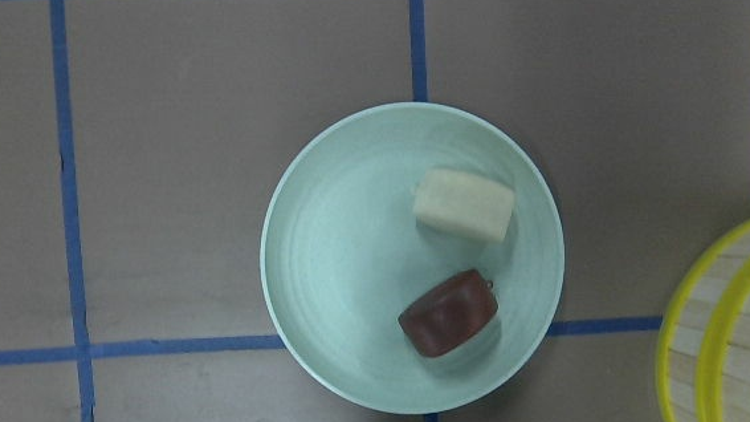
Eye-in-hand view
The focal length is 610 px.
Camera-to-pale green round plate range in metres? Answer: ~0.422 meters
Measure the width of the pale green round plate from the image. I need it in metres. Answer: ~0.198 meters
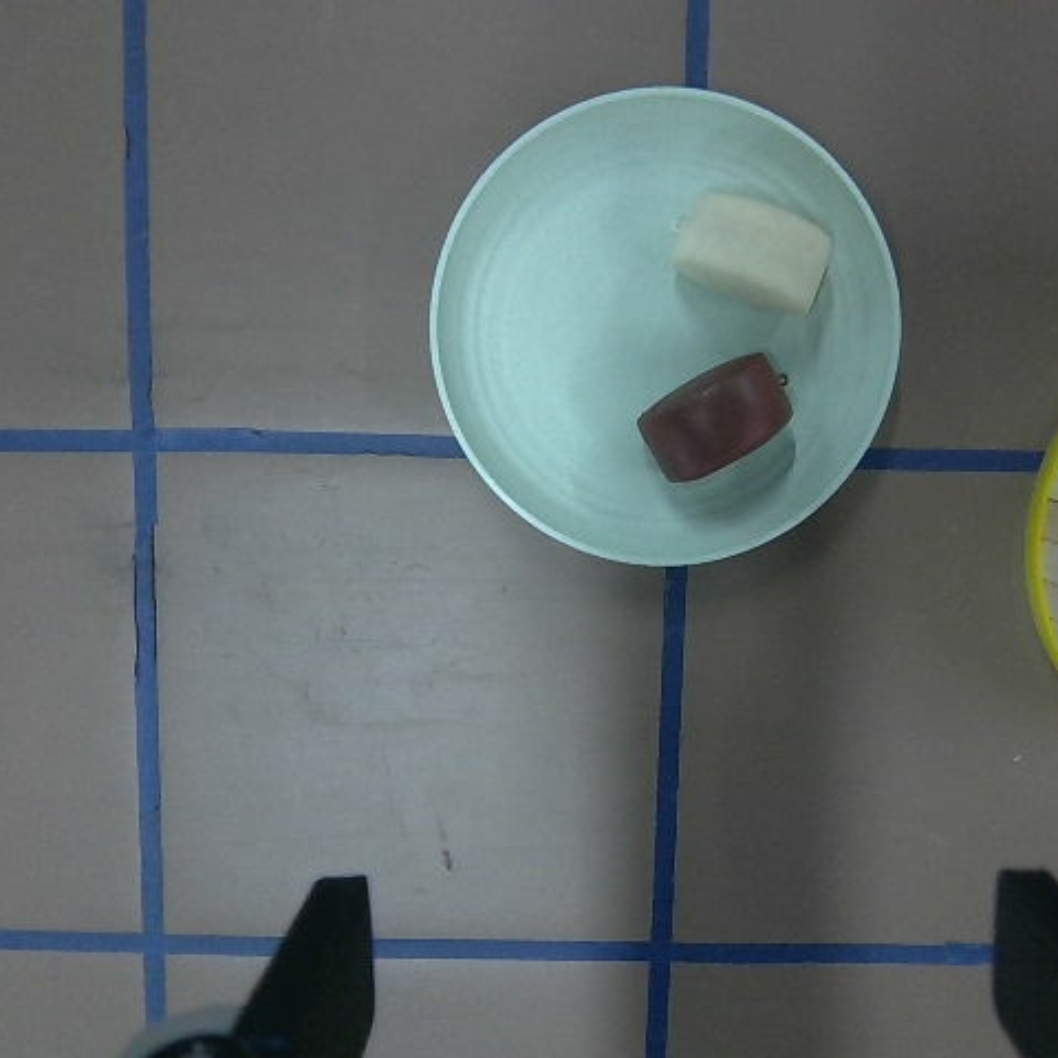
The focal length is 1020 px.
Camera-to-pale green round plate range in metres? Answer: ~0.451 meters
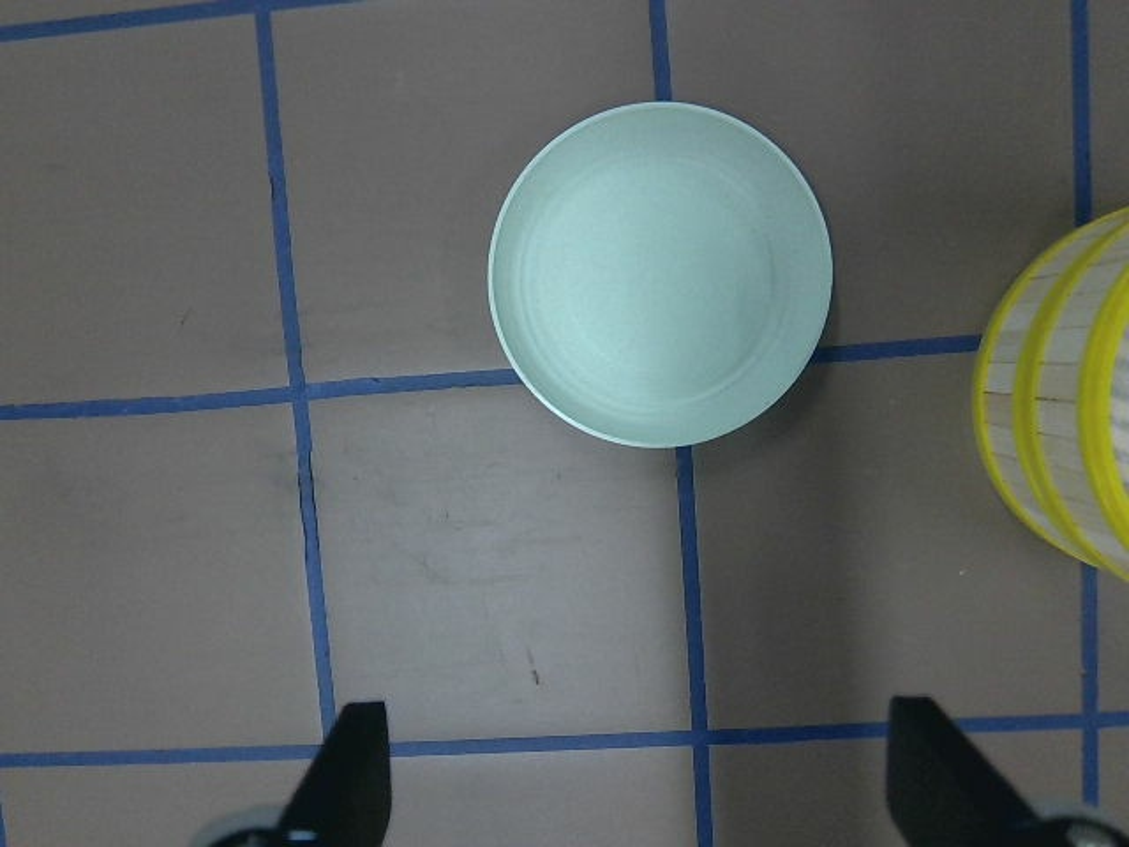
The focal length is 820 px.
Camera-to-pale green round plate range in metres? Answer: ~0.495 meters
